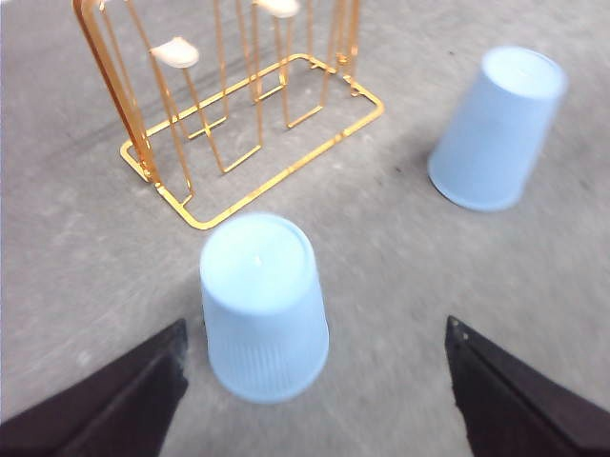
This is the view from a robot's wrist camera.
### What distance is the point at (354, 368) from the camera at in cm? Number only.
29.4

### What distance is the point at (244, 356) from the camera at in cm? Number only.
23.7

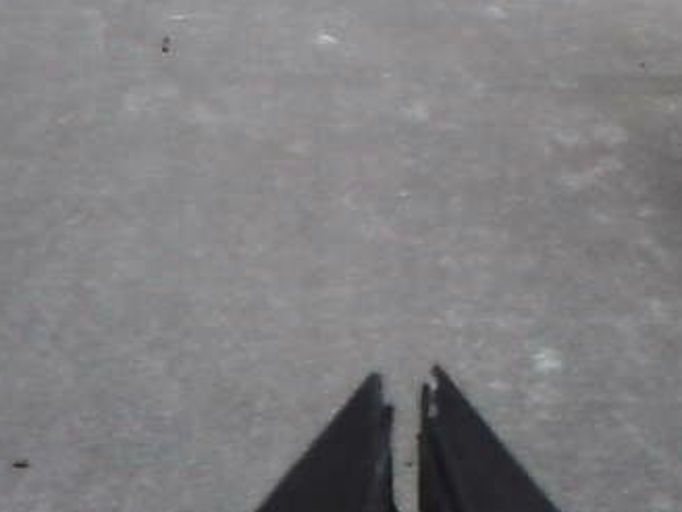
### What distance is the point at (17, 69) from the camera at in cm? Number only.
42.2

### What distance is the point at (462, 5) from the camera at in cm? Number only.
50.6

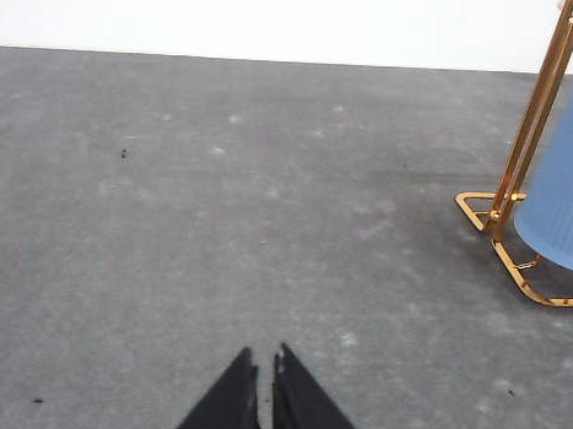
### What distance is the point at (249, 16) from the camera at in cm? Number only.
66.6

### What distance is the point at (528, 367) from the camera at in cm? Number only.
28.8

